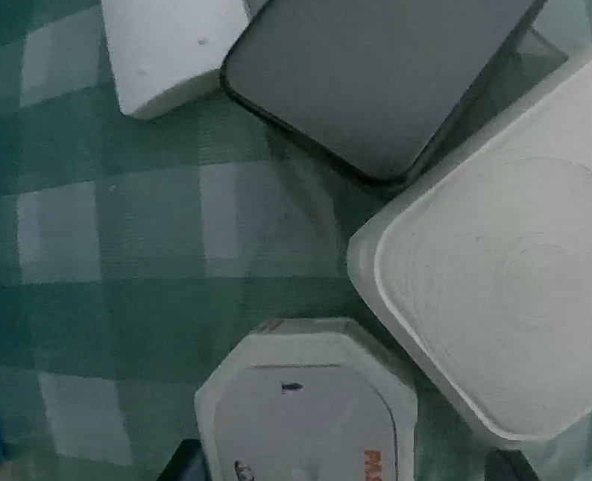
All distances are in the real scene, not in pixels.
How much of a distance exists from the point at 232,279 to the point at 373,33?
2.85 inches

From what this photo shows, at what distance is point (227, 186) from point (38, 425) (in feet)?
0.369

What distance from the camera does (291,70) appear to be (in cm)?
7.8

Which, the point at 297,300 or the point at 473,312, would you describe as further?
the point at 297,300

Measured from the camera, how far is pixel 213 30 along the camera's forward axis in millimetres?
108

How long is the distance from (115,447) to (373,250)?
0.362ft

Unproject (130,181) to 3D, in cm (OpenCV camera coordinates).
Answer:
(-4.8, -1.8, 12.7)

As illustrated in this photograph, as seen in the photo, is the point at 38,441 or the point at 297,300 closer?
the point at 297,300

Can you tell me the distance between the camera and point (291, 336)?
0.317 ft

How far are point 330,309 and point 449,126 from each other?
5.8cm

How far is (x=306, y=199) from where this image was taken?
0.116 metres

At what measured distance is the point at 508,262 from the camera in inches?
3.10

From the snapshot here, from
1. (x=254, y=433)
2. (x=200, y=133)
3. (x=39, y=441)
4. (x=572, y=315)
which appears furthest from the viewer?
(x=39, y=441)

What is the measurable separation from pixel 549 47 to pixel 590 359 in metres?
0.080

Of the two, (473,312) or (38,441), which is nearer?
(473,312)

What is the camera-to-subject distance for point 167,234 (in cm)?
12.5

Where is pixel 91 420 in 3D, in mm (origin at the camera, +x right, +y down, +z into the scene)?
(-70, 56, 135)

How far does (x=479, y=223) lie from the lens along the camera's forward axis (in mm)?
80

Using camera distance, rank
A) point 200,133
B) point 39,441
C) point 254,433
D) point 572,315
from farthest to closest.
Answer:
point 39,441, point 200,133, point 254,433, point 572,315

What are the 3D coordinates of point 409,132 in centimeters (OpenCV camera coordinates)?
(1.8, -1.9, 7.5)

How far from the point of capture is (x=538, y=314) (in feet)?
0.256

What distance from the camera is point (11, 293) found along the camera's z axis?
0.140m
